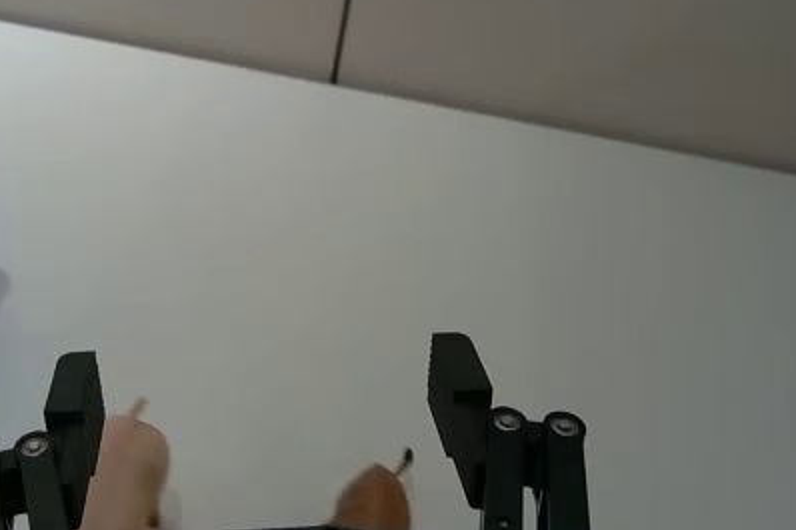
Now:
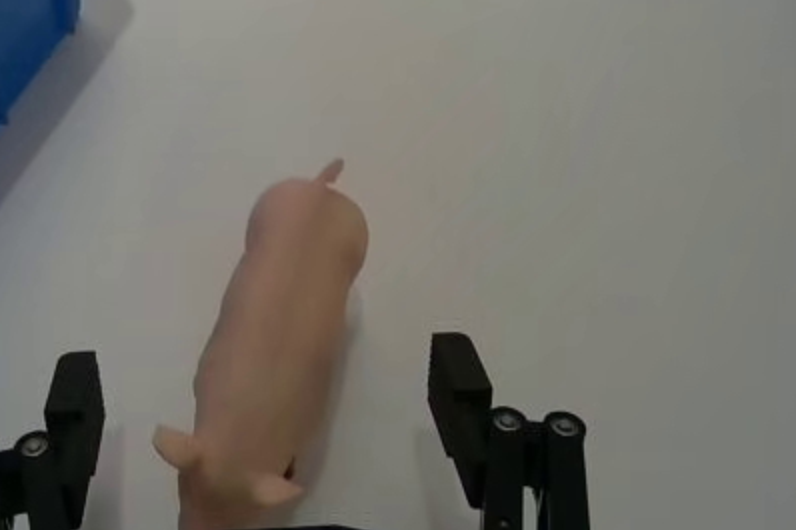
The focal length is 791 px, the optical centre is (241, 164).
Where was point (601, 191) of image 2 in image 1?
[377, 396]
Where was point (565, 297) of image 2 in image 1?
[344, 486]
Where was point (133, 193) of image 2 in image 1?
[3, 435]
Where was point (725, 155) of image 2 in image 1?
hidden
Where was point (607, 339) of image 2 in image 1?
hidden
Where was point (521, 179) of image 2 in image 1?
[314, 393]
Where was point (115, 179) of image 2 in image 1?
out of view
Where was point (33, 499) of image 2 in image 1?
on the gripper
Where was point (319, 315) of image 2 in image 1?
[122, 517]
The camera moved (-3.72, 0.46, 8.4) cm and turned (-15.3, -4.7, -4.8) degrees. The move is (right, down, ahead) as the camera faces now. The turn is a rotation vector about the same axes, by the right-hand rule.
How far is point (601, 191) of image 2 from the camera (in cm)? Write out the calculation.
Match in image 1: (377, 396)
Lens distortion: small
Corrected for the turn = (377, 396) rotated by (15.3, 4.7, 4.8) degrees = (427, 193)
Parallax in x = 427 - 601 = -174 px
Pixels from centre = 427 - 241 = 186 px
Depth = (focal length * move right - pixels from centre * move ahead) / parallax = (791 * (-3.72) - 186 * 8.4) / (-174) = (-2942.52 - 1562.4) / (-174) = -4504.92 / (-174) = 25.9 cm
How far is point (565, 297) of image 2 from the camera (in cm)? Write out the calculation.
Match in image 1: (344, 486)
Lens distortion: small
Corrected for the turn = (344, 486) rotated by (15.3, 4.7, 4.8) degrees = (384, 271)
Parallax in x = 384 - 565 = -181 px
Pixels from centre = 384 - 241 = 143 px
Depth = (focal length * move right - pixels from centre * move ahead) / parallax = (791 * (-3.72) - 143 * 8.4) / (-181) = (-2942.52 - 1201.2) / (-181) = -4143.72 / (-181) = 22.9 cm
